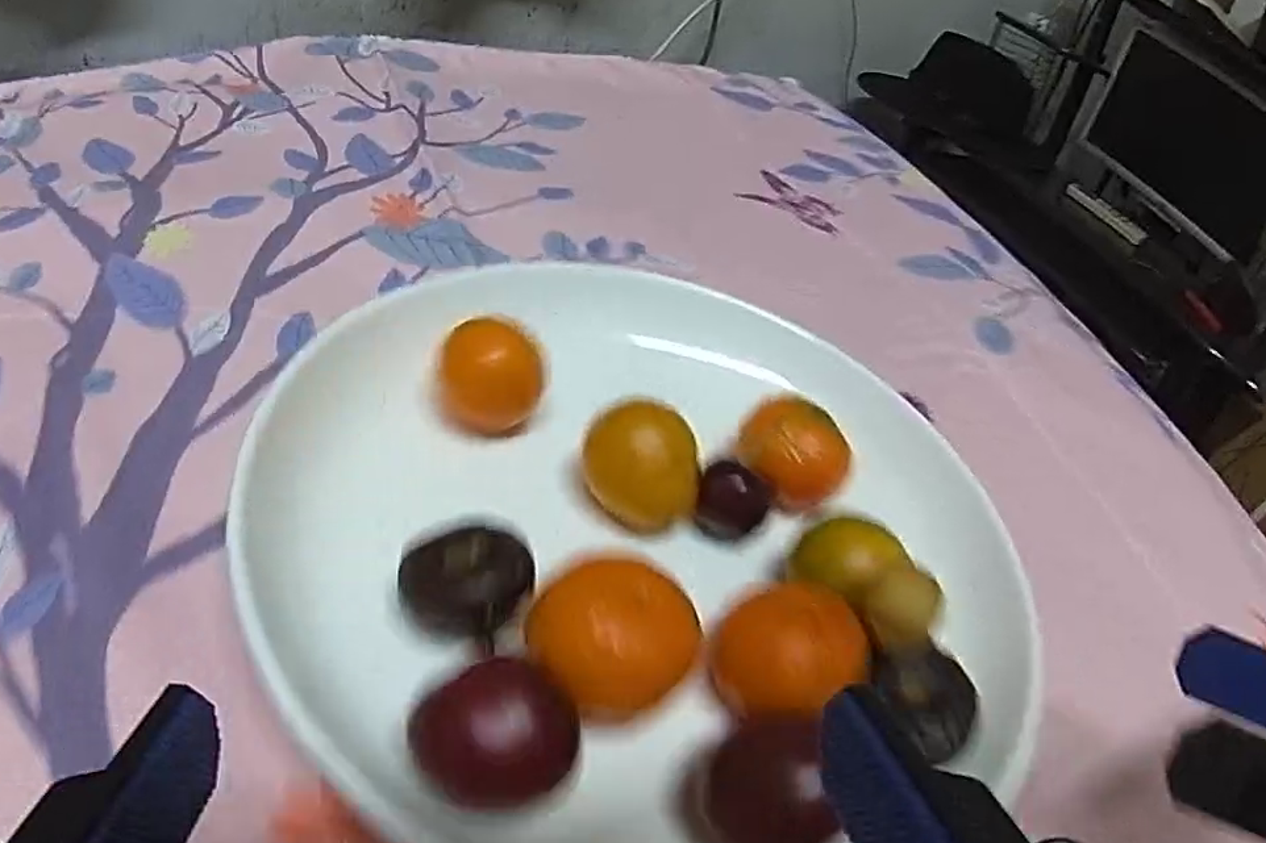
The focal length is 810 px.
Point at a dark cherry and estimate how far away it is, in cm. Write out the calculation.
Pixel: (495, 738)
Edge pixels: (431, 781), (563, 693)
Size in the image = √((563 - 431)² + (781 - 693)²) = 159 px
Real size ≈ 3.5 cm
Depth = focal length · real size / size in the image = 810 · 3.5 / 159 = 17.8 cm
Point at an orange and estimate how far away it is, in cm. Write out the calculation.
Pixel: (619, 637)
Edge pixels: (561, 573), (669, 692)
Size in the image = √((669 - 561)² + (692 - 573)²) = 161 px
Real size ≈ 4.0 cm
Depth = focal length · real size / size in the image = 810 · 4.0 / 161 = 20.1 cm
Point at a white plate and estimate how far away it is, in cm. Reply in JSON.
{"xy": [348, 464], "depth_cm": 24.9}
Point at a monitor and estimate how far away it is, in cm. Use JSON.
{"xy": [1160, 108], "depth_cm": 97.7}
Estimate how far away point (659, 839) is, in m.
0.189
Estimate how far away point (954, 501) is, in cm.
27.0
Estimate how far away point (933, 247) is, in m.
0.454
